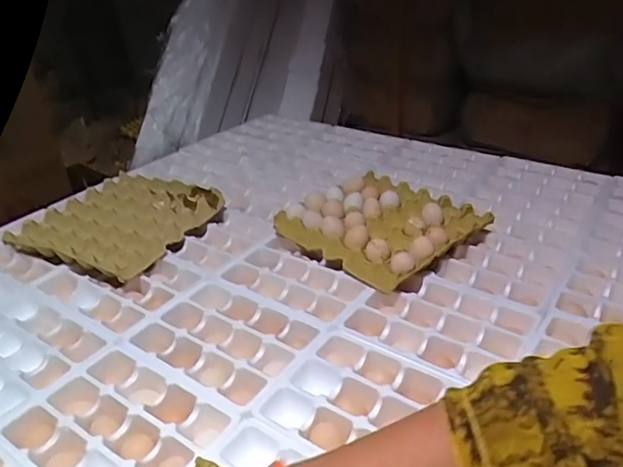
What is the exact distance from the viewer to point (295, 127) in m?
1.712

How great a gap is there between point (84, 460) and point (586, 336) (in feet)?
2.230

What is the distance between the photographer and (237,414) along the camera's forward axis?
2.127 ft

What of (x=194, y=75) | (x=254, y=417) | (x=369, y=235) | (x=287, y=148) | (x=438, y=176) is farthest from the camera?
(x=194, y=75)

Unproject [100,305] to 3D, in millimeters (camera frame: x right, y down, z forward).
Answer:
(-339, 116, 859)

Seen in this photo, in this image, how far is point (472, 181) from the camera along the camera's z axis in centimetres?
128.0

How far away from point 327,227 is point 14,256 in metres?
0.580

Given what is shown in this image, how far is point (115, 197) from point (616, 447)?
1044 mm

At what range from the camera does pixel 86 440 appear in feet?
2.073

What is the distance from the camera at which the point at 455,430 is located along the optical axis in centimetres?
26.7

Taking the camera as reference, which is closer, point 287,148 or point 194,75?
point 287,148

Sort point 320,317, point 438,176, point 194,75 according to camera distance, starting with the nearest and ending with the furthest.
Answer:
1. point 320,317
2. point 438,176
3. point 194,75

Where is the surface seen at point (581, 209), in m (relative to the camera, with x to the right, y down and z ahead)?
(0.569, -0.051, 1.105)

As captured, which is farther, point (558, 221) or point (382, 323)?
point (558, 221)

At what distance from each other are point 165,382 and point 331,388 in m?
0.216

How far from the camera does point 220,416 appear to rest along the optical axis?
25.68 inches

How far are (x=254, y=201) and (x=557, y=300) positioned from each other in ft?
2.179

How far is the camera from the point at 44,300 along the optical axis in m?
0.880

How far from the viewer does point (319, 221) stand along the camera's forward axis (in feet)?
3.284

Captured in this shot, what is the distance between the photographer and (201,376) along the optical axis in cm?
73.7

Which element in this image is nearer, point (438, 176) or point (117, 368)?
point (117, 368)

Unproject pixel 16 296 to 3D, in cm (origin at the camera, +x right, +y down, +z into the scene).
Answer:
(-49.0, 10.5, 89.2)

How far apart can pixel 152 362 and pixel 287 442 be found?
23.6 centimetres
